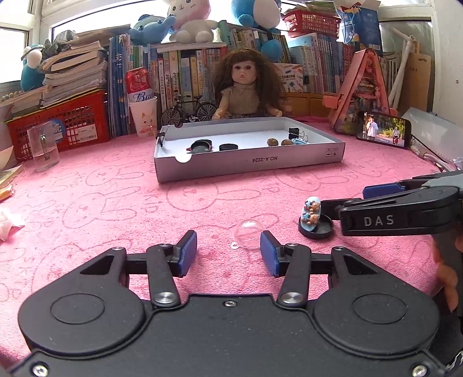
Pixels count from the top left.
Compared with the red basket near column 301, row 22, is the pink cloth near column 103, row 198 closer to the camera or farther from it? -> closer
Direction check: does moving the pink cloth near column 103, row 198 to the red basket near column 301, row 22 mean going left or right in the image? -> right
Going by the image alone, is the small blue figurine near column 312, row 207 on the right or the left of the pink cloth near column 103, row 198? -> right
Relative to where the pink cloth near column 103, row 198 is, is the curly-haired doll farther from the lens or closer to it? -> farther
Hey, how would you shift the small blue figurine near column 312, row 207 so it ends up where the curly-haired doll near column 248, row 85 is? Use the camera's left/right, up/down and forward/back. Answer in inches. Roughly is fine. Count right and down and forward as positive. -> -1, -11, 14
As the frame is displayed, does the red basket near column 301, row 22 sit down or up from the curly-haired doll? -> up
With respect to the picture, does the curly-haired doll head down or up to reach the pink cloth near column 103, row 198? -> down
